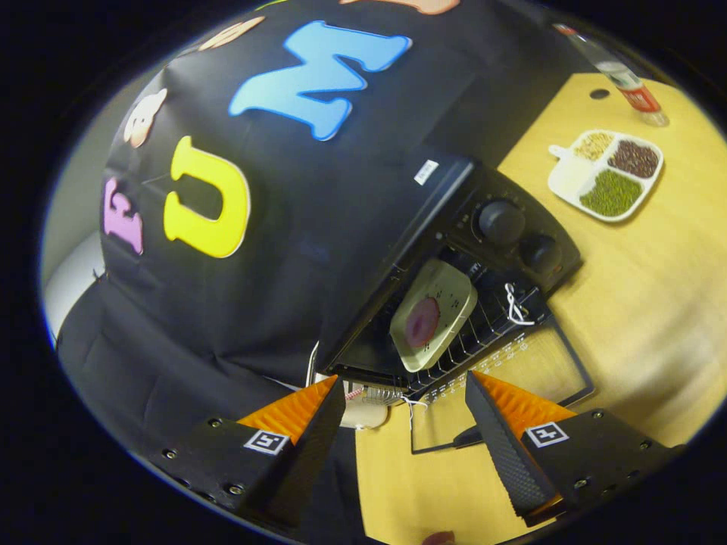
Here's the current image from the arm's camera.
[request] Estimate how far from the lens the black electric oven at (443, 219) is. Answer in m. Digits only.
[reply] 0.164
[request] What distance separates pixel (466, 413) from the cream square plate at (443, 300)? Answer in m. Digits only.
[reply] 0.174
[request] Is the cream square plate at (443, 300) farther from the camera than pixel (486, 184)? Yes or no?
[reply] Yes.
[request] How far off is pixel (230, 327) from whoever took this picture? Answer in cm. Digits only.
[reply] 63.0
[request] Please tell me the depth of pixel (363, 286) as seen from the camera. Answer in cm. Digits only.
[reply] 23.9
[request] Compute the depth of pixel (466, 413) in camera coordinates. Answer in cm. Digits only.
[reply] 23.7
